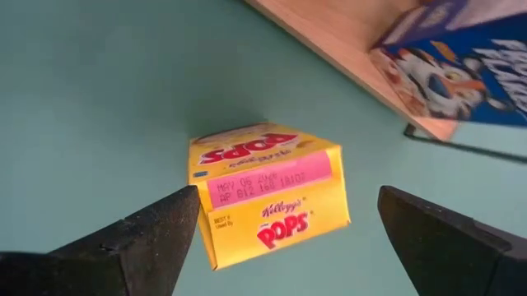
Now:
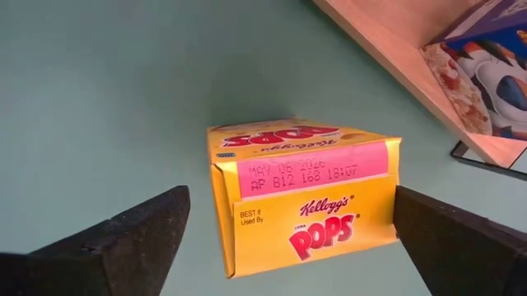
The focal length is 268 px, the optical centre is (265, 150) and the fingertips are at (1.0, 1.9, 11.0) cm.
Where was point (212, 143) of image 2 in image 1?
[191, 160]
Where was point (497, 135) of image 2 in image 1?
[434, 117]
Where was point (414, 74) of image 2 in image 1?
[363, 72]
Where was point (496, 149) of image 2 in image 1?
[436, 127]
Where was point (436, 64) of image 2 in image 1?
[380, 64]
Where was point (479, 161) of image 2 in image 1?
[426, 138]
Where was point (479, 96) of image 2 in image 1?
[416, 88]
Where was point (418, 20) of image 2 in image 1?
[361, 27]
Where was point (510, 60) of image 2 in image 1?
[432, 62]
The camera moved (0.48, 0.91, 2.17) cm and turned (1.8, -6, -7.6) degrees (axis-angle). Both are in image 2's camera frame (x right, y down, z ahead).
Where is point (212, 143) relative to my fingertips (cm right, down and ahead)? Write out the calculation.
Same point in image 1: (191, 160)
Lens distortion: small
Without the rotation = (191, 160) rotated by (-1.8, 6, 7.6) degrees = (219, 160)
Disparity in y = 160 − 143 = 17 px
Pixels from centre = 160 − 150 = 10 px
Depth = (focal length × move down − pixels from centre × move ahead) ÷ disparity = (268 × 0.91 − 10 × 2.17) ÷ 17 = (243.88 − 21.7) ÷ 17 = 222.18 ÷ 17 = 13.1 cm
Right of the camera = (x − centre x) × depth ÷ focal length = (212 − 265) × 13.1 ÷ 268 = -2.6 cm
Down from the camera = (y − centre y) × depth ÷ focal length = (143 − 150) × 13.1 ÷ 268 = -0.3 cm
From the fingertips = (right, down, depth) − fingertips = (-2.6, -0.3, 13.1) − (1.0, 1.9, 11.0) = (-3.6, -2.2, 2.1) cm
If I closed now, would that point be between the fingertips? no
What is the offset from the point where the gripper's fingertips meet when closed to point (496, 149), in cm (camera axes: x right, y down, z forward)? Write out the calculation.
Same point in image 1: (436, 127)
Lens distortion: small
Without the rotation = (436, 127) rotated by (-1.8, 6, 7.6) degrees = (479, 160)
Disparity in x = 479 − 496 = -17 px
Pixels from centre = 479 − 265 = 214 px
Depth = (focal length × move right − pixels from centre × move ahead) ÷ disparity = (268 × 0.48 − 214 × 2.17) ÷ (-17) = (128.64 − 464.38) ÷ (-17) = -335.74 ÷ (-17) = 19.7 cm
Right of the camera ≈ 17.2 cm
Down from the camera ≈ -0.1 cm
From the fingertips = (right, down, depth) − fingertips = (17.2, -0.1, 19.7) − (1.0, 1.9, 11.0) = (16.2, -2.0, 8.7) cm
If I closed now, would that point be between the fingertips? no
